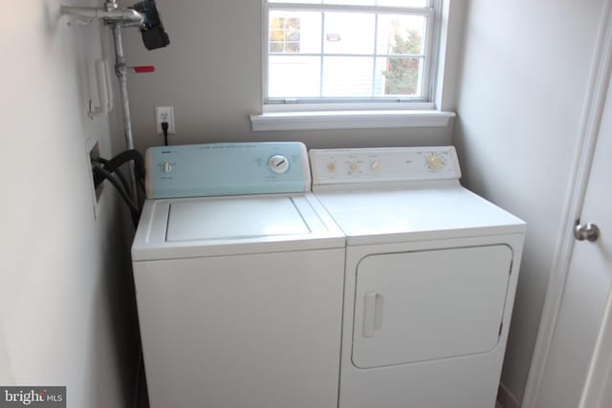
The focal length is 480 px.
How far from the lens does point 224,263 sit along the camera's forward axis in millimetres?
1454

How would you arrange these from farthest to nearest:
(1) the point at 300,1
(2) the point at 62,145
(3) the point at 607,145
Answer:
(1) the point at 300,1 → (3) the point at 607,145 → (2) the point at 62,145

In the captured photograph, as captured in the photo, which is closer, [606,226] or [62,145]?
[62,145]

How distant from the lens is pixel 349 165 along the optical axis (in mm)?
2027

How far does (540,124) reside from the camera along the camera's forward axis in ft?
5.70

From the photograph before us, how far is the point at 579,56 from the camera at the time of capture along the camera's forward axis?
155 centimetres

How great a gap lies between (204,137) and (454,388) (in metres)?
1.44

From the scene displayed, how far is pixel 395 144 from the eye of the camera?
7.53 feet

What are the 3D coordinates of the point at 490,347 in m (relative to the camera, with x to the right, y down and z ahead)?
(0.68, 0.53, 1.78)

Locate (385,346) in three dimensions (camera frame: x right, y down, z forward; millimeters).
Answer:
(278, 496, 1666)

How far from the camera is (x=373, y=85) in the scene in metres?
2.32

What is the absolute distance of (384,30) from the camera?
2260mm

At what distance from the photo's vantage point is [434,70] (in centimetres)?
231

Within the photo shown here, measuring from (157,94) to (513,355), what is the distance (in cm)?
182

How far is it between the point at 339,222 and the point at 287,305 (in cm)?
33

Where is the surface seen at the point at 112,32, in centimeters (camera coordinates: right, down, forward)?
(-74, -66, 182)

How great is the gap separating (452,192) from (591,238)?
59 centimetres

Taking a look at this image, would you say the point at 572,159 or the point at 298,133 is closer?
the point at 572,159

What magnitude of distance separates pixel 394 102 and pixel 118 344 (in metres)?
1.61

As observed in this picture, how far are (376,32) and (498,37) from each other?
0.56 metres

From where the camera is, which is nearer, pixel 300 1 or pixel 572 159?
pixel 572 159

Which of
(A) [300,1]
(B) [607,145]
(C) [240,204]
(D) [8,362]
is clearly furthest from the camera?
(A) [300,1]

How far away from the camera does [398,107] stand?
233cm
